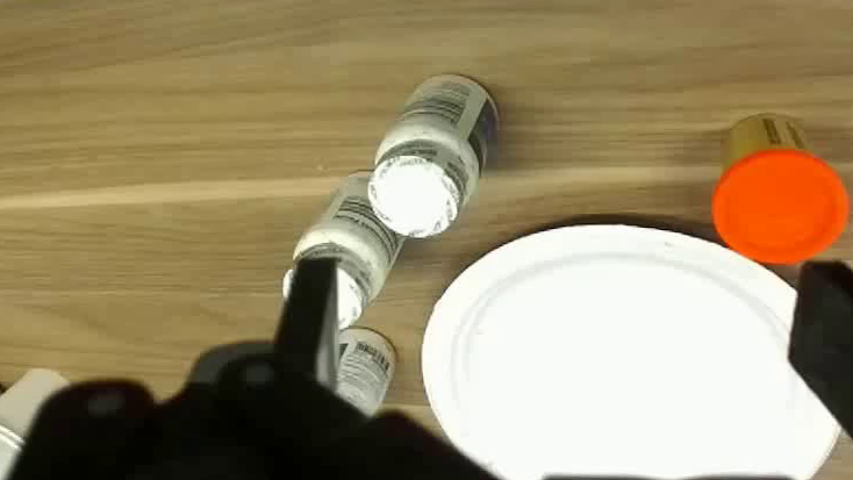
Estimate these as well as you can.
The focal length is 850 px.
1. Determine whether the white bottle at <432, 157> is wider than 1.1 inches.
yes
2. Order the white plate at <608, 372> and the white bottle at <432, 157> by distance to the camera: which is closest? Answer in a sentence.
The nearer to the camera, of the white plate at <608, 372> and the white bottle at <432, 157>, is the white bottle.
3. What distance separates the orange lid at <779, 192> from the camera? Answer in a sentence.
The camera depth at the orange lid at <779, 192> is 13.7 inches.
